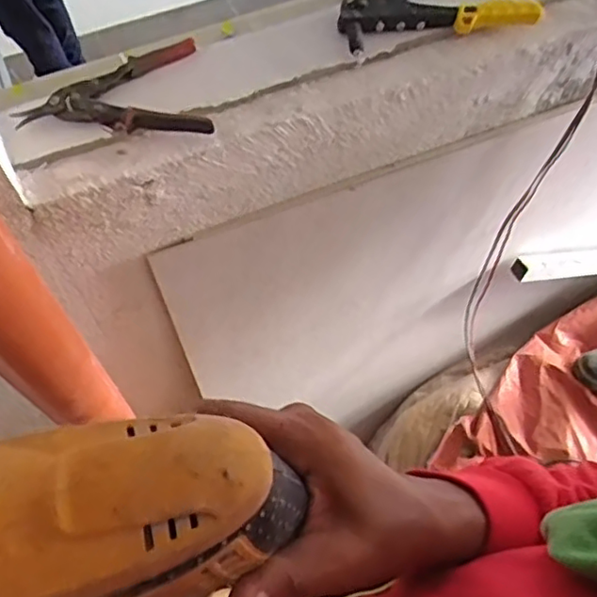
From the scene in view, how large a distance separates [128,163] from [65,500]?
0.61 meters

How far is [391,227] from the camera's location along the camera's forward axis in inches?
40.17

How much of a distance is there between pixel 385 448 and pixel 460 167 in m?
0.77

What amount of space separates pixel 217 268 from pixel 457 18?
46.7cm

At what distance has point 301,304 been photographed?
1.16 m

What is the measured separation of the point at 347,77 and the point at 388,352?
2.513ft

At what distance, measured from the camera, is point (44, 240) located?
2.444 ft

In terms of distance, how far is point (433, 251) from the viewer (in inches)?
45.57

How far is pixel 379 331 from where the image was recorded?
133.7 cm

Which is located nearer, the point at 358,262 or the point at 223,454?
the point at 223,454

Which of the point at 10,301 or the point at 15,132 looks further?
the point at 15,132

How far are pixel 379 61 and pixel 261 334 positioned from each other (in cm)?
56.5

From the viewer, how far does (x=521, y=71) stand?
2.777 feet

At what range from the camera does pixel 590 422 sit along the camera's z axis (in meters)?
1.38

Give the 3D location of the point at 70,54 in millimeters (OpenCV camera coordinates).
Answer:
(-868, -926, 2332)

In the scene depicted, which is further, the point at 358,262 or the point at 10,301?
the point at 358,262

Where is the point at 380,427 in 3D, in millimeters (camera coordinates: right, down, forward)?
(212, 334, 1611)

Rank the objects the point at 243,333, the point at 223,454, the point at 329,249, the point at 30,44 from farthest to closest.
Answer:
the point at 30,44 → the point at 243,333 → the point at 329,249 → the point at 223,454

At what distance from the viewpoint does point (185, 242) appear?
87.1 centimetres

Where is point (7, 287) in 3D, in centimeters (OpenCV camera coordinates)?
(-27.9, -1.0, 57.4)

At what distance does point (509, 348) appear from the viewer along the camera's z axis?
1.57 meters

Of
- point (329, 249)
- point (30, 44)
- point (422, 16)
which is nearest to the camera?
point (422, 16)

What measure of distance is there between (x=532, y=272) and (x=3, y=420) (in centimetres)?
108.5
